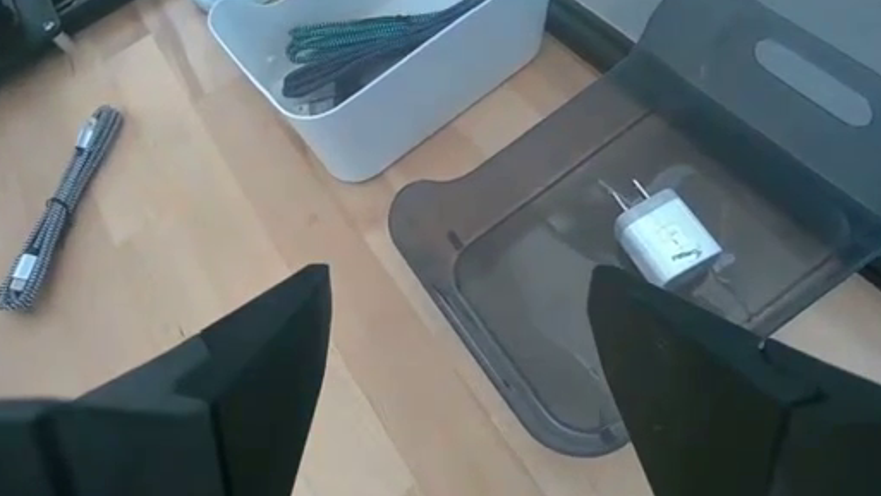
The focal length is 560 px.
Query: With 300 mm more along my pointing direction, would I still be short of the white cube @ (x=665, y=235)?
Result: No.
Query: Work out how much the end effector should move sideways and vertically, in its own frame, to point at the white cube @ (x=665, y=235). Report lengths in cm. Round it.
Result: Right 12 cm / down 5 cm.
